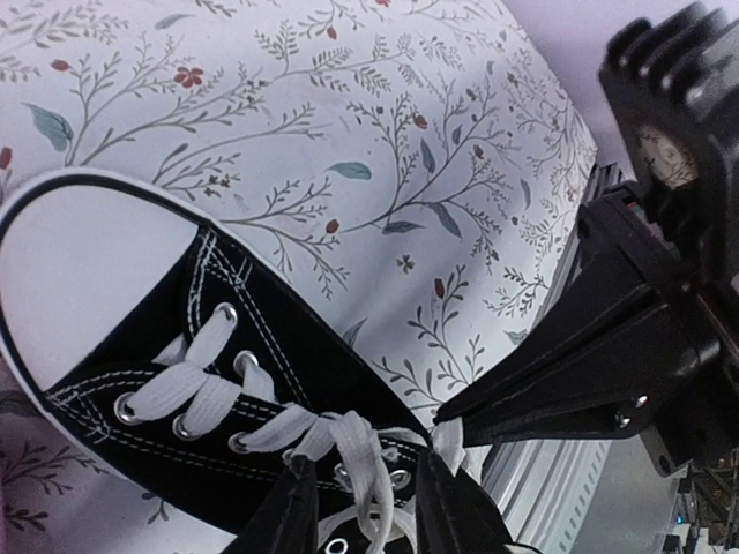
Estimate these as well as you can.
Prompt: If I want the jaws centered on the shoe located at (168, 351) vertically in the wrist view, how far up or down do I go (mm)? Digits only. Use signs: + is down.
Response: -24

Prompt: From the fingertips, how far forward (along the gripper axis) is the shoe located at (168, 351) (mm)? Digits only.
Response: 18

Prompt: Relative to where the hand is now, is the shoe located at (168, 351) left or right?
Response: left

